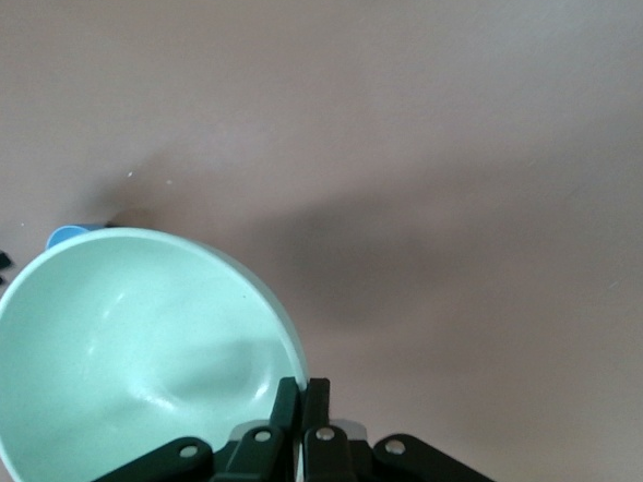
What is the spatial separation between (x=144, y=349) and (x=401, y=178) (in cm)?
27.3

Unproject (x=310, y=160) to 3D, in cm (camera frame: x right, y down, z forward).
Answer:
(-1.1, -8.0, 42.2)

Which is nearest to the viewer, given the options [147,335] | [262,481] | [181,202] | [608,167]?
[262,481]

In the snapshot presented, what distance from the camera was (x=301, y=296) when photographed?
47.8 cm

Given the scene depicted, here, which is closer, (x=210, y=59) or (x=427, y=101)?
(x=427, y=101)

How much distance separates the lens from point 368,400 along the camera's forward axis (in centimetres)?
48.9

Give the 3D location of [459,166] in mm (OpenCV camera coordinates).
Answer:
(122, -66, 371)

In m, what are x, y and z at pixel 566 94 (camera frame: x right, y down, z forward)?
(0.191, -0.115, 0.323)

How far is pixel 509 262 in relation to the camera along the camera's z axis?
379 mm

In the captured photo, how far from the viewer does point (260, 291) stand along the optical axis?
14.9 cm

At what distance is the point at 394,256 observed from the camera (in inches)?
16.55

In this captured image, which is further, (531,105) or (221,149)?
(221,149)

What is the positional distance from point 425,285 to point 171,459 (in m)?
0.34

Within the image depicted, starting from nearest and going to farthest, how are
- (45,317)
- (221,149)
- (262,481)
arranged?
(262,481) → (45,317) → (221,149)

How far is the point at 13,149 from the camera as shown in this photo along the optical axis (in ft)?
1.91

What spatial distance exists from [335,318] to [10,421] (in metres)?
0.34

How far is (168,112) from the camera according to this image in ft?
1.53

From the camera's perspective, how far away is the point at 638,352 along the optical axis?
14.17 inches

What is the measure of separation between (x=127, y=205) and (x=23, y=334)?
15.52 inches

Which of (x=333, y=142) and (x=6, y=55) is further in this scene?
(x=6, y=55)

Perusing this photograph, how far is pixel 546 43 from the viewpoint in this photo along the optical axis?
318 millimetres

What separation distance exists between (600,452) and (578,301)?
0.543ft

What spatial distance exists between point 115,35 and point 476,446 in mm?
598
